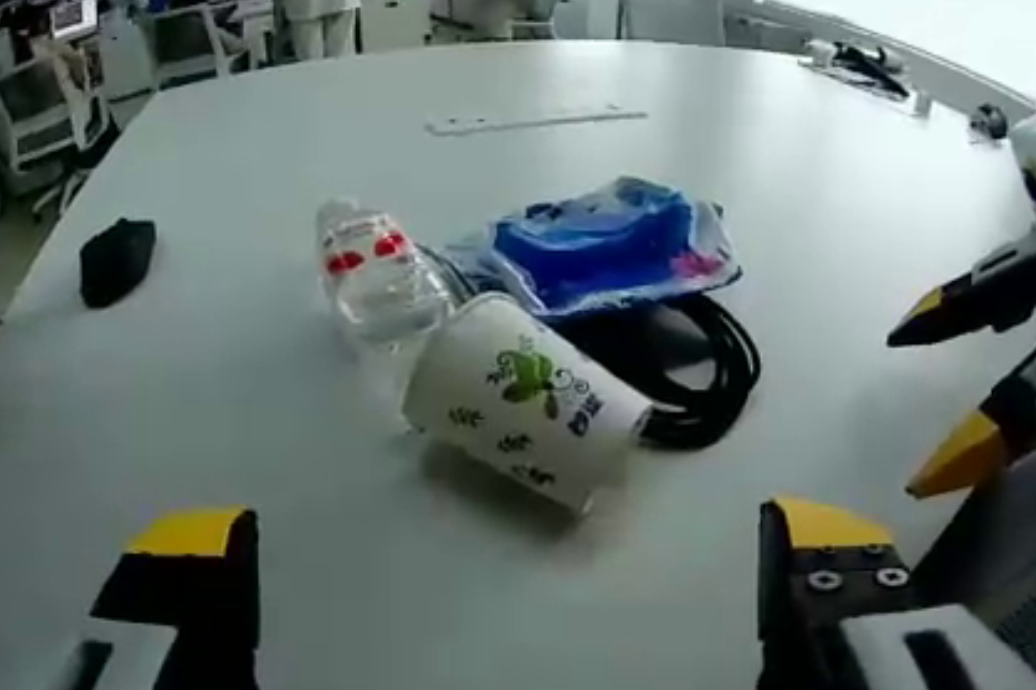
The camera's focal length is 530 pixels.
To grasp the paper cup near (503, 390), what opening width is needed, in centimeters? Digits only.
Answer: 5.6
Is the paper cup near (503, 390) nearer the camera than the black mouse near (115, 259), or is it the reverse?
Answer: paper cup
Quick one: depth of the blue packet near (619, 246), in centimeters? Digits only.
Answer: 29.4
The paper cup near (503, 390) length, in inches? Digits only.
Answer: 3.3
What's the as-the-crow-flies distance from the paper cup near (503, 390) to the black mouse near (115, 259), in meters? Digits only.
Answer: 0.319
